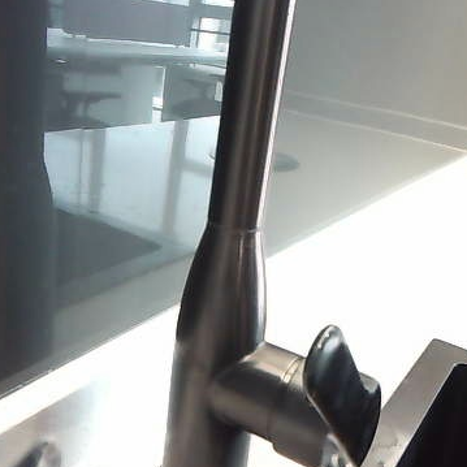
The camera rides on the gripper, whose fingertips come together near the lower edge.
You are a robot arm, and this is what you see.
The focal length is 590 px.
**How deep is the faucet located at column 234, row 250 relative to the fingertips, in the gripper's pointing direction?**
14.7 cm

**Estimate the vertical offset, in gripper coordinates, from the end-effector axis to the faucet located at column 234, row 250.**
4.9 cm down

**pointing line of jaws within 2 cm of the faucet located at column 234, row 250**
no

